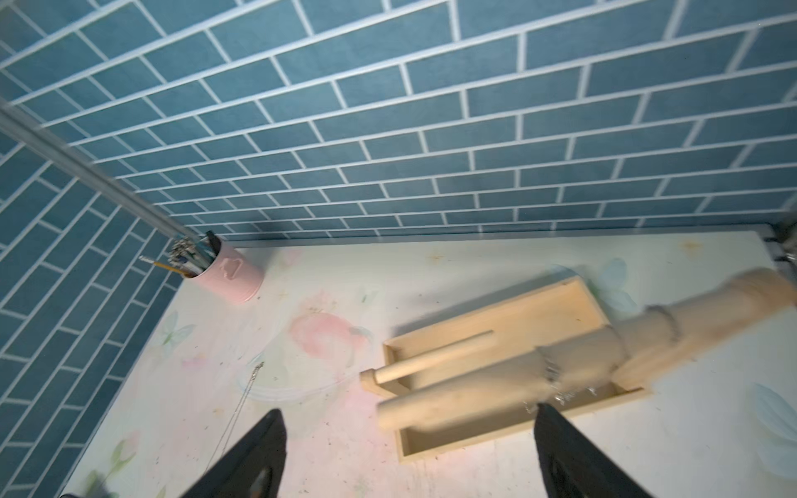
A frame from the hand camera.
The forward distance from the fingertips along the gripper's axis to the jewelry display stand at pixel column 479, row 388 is 6 cm.
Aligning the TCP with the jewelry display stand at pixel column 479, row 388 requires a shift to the right.
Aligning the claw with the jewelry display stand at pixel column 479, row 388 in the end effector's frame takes 5 cm right and 6 cm down.
